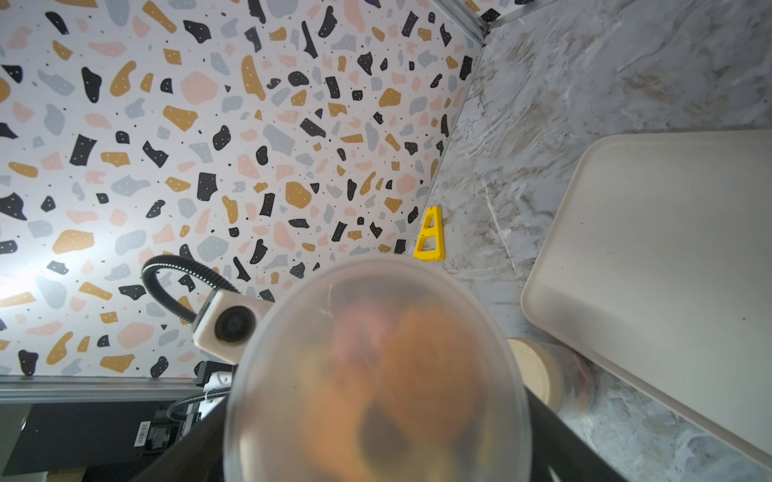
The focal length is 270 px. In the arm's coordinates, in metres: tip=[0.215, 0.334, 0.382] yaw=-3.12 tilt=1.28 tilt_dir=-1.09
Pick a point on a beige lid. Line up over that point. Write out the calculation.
Beige lid: pixel (538, 374)
Where the gripper would land: (382, 393)
Error right in the picture ≈ -0.076 m, after correcting for the viewing angle (in raw pixels, the point is right of the landing spot)
Error up in the picture ≈ 0.034 m
Picture right, in the arm's axes = (cos(yaw), sin(yaw)) = (cos(-3.12), sin(-3.12)) = (-1.000, -0.022)
Picture up, in the arm's axes = (-sin(yaw), cos(yaw)) = (0.022, -1.000)
Move = error right × picture right + error up × picture up = -0.076 × (-1.000, -0.022) + 0.034 × (0.022, -1.000) = (0.077, -0.032) m
Goal = tip + move = (0.215, 0.334) + (0.077, -0.032) = (0.292, 0.302) m
Length of the move = √(0.077² + (-0.032)²) = 0.083 m
Lined up before the move (within 0.02 m)? 0.083 ≥ 0.02, so no
